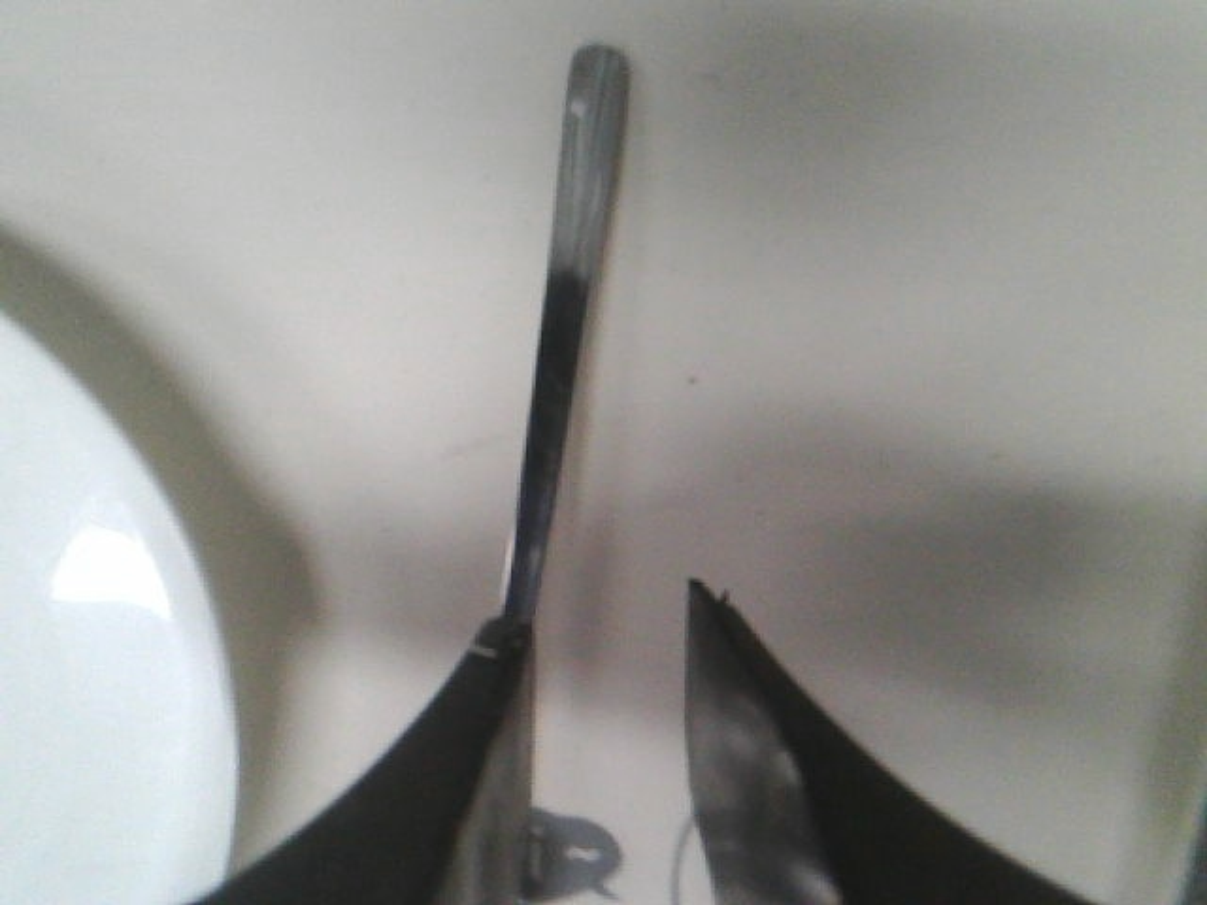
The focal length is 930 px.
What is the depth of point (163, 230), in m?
0.158
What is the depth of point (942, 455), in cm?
16.6
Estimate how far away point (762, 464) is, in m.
0.165
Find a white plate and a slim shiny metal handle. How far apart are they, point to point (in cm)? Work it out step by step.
White plate: at (115, 696), depth ≈ 16.1 cm
Slim shiny metal handle: at (596, 93), depth ≈ 15.7 cm
Offset across the image ≈ 13.2 cm
Depth offset = 16.1 − 15.7 = 0.4 cm
Total distance = √(offset across the image² + depth offset²) = √(13.2² + 0.4²) = 13.2 cm
